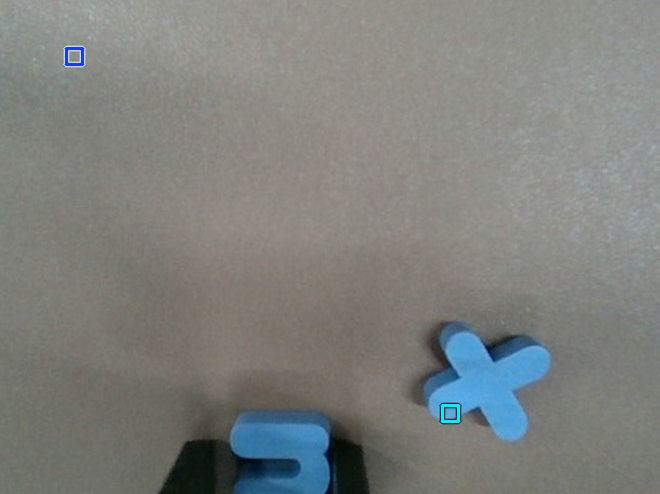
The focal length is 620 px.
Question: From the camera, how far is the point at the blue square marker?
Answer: approximately 5.4 inches

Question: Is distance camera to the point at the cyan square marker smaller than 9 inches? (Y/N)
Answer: Y

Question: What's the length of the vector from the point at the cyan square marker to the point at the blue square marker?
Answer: approximately 4.6 inches

